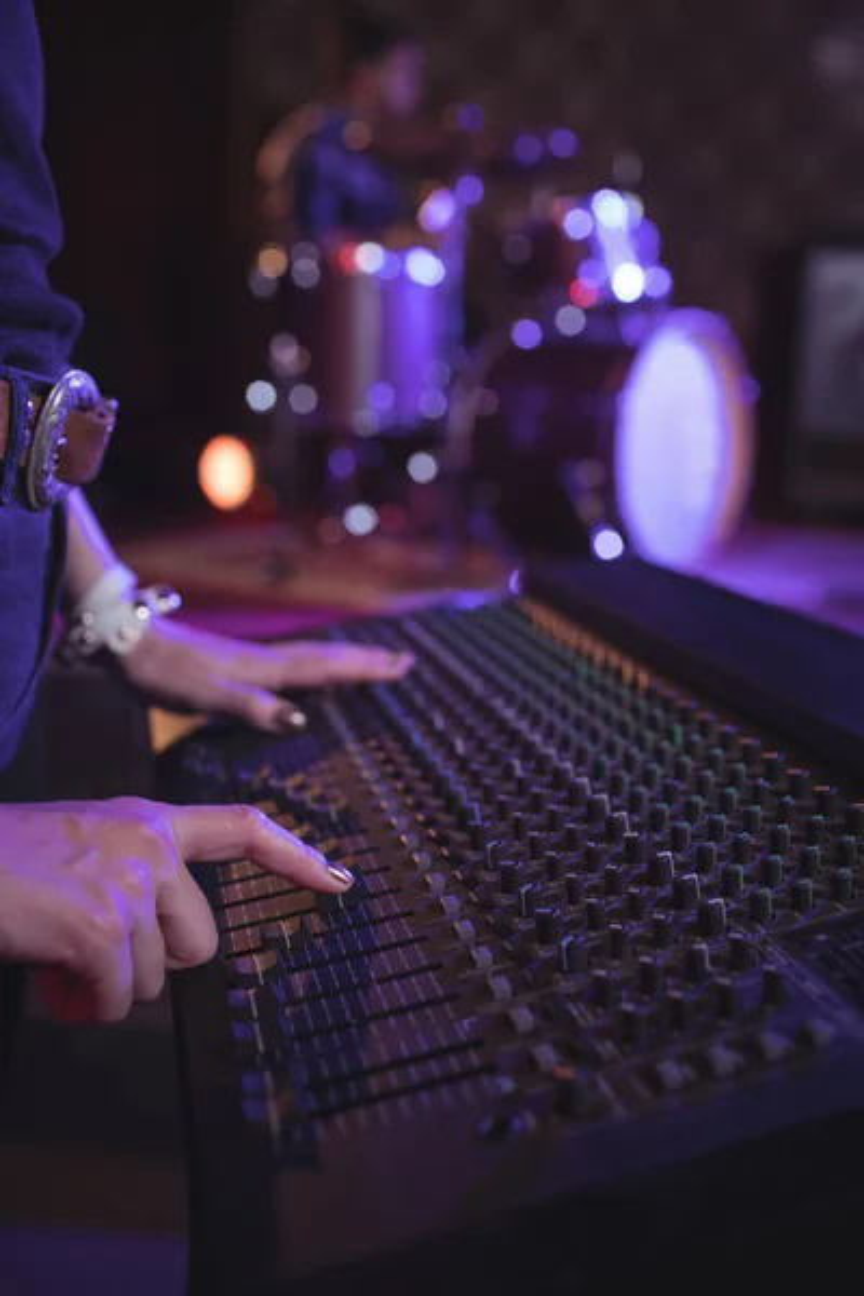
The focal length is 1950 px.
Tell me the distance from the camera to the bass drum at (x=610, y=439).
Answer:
3.82 metres
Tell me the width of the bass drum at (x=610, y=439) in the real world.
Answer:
0.63 metres
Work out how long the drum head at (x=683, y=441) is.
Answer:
0.55 metres
